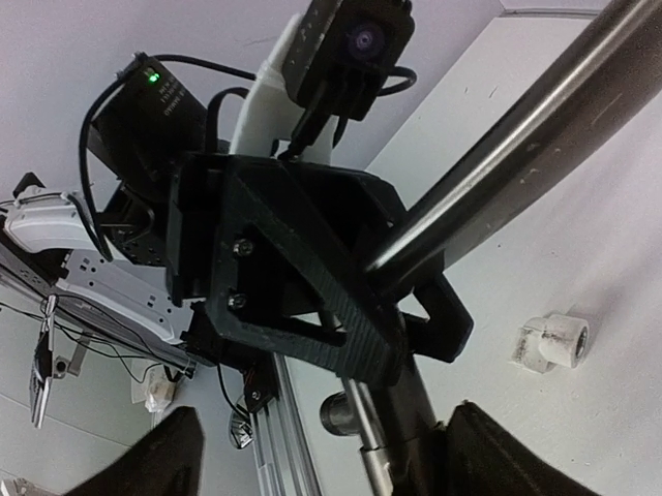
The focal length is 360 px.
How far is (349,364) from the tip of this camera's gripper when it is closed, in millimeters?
21

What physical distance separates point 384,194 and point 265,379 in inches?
17.52

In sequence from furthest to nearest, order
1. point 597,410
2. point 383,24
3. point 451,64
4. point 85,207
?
point 451,64
point 85,207
point 597,410
point 383,24

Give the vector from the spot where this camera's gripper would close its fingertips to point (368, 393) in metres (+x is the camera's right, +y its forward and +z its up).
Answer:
(0.011, 0.003, 0.009)

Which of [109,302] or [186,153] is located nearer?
[186,153]

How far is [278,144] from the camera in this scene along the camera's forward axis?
15.7cm

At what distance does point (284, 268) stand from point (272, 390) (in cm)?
42.4

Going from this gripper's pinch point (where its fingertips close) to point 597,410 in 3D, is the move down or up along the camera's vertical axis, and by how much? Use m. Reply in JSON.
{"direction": "down", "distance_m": 0.068}

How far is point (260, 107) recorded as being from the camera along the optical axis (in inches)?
5.43

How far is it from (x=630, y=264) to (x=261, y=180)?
291mm

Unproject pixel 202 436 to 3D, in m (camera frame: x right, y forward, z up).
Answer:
(-0.038, 0.096, -0.058)

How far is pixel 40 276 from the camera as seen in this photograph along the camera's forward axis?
0.331m

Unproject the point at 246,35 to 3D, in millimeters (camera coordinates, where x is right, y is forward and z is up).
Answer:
(-124, 494, 342)

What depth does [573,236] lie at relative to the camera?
27.2cm

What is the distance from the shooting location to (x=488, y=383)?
10.83 inches

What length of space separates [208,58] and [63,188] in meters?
0.346

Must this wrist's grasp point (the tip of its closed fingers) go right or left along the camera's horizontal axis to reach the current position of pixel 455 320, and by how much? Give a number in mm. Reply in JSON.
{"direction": "right", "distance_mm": 39}

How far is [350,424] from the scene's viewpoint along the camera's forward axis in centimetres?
11.2

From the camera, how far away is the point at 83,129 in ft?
0.518

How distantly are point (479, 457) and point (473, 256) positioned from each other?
31.0 cm

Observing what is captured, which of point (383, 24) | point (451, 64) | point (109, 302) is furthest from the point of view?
point (451, 64)

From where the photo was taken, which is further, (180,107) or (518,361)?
(518,361)

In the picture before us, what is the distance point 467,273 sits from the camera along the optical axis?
0.354 meters

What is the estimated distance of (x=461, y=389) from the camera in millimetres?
294

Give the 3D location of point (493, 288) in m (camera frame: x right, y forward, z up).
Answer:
(0.166, 0.320, -0.039)

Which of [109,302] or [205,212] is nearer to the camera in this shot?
[205,212]

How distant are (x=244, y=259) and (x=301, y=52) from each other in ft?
0.252
